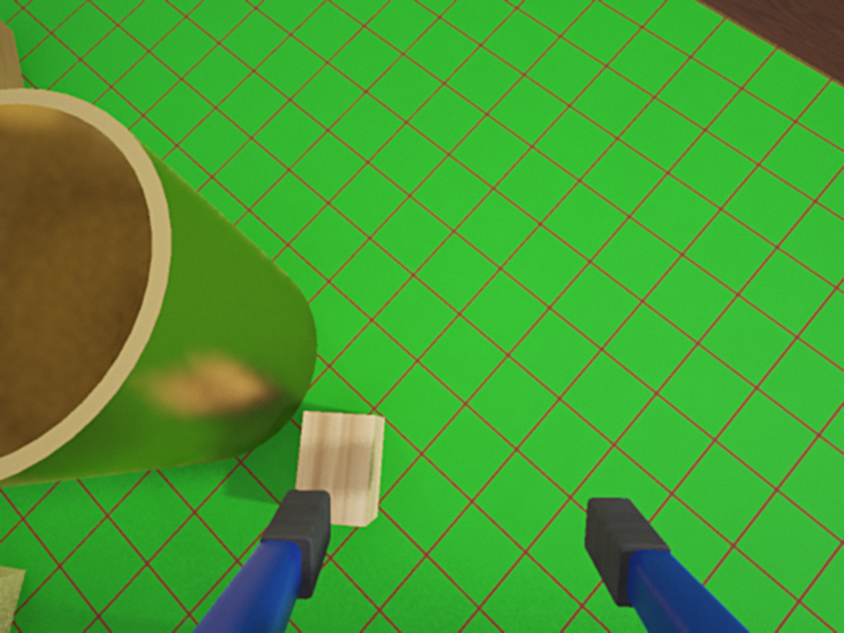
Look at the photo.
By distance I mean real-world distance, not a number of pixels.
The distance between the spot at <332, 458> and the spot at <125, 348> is 0.089m.
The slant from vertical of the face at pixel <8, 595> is 0 deg.
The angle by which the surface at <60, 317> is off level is 89 deg.
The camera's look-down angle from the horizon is 76 deg.
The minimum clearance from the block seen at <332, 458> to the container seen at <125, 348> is 0.009m.
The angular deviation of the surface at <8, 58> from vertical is 0 deg.
